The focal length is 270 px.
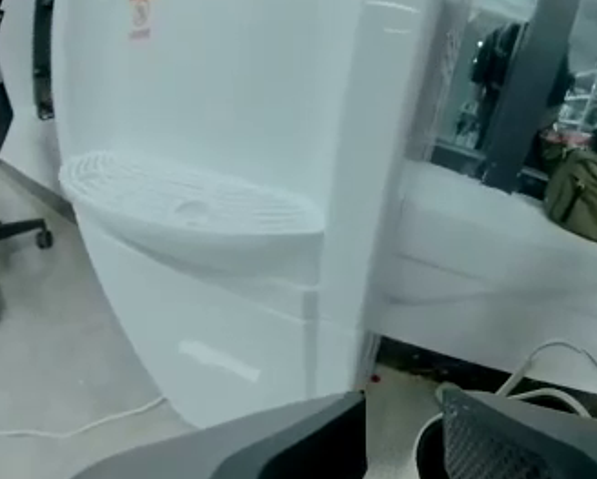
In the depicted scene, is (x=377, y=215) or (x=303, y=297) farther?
(x=303, y=297)

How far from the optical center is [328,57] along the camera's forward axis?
11.8cm

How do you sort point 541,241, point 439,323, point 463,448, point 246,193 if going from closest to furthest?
point 463,448 < point 246,193 < point 541,241 < point 439,323

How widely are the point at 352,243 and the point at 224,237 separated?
5.9 cm

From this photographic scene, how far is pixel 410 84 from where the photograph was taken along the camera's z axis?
8.4 centimetres

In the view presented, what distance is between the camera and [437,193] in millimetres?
426

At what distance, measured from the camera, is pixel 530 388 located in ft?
1.283

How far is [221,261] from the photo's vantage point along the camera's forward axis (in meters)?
0.156

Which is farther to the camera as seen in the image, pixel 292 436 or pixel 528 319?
pixel 528 319

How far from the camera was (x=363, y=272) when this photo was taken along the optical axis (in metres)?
0.128

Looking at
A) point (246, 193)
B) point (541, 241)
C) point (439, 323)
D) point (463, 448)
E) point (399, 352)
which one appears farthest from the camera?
point (399, 352)

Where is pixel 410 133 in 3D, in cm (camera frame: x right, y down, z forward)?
(4.1, -4.2, 9.8)

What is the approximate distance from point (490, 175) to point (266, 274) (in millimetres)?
568

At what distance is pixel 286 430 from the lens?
0.258 ft

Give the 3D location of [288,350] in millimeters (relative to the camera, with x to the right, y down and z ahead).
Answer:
(-10, 75, 187)

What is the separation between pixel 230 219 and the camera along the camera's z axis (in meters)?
0.141

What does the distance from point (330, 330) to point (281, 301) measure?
0.033 m

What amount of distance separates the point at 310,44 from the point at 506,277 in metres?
0.426

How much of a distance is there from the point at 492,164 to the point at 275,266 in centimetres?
56.7

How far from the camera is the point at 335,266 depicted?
0.134 metres

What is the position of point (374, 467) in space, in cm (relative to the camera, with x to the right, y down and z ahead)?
(9.7, 39.3, 37.9)

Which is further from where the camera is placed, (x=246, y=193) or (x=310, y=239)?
(x=246, y=193)

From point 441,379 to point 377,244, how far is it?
545 millimetres
